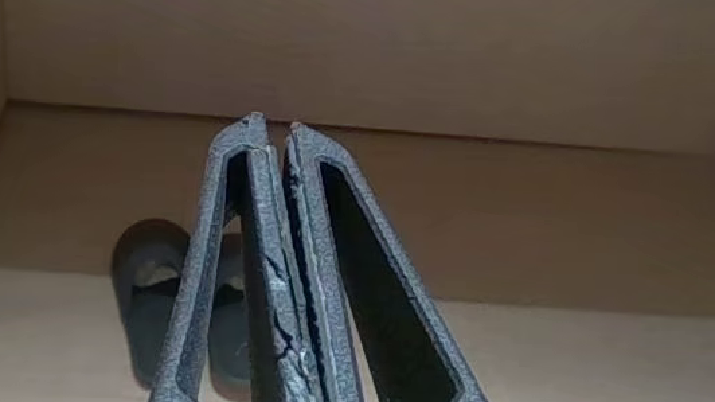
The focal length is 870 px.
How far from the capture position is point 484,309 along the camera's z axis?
1.098 meters

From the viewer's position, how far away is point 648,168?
4.632 feet

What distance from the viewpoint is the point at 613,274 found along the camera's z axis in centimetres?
119.3

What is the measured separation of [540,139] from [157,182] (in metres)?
0.609

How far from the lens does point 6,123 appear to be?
4.035 feet

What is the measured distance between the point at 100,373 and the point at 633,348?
62.4cm

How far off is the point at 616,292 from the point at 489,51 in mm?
388

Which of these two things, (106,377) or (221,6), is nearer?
(106,377)

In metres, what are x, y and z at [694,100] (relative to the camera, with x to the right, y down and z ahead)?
(0.498, -0.154, 1.406)

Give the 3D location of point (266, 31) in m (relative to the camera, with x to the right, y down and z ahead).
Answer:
(-0.135, -0.247, 1.256)

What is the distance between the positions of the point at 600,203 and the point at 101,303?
72.6 centimetres

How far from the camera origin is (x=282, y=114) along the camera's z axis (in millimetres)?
1255

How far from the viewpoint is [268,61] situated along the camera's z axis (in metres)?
1.284

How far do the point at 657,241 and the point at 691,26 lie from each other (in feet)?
1.045

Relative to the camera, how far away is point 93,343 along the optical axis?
0.947 meters

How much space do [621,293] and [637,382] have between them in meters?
0.147

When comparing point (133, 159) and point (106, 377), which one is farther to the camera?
point (133, 159)

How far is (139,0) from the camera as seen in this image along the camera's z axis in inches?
47.45

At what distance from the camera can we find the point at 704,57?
136.2 cm

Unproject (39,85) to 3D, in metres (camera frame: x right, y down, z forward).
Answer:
(-0.485, -0.177, 1.266)
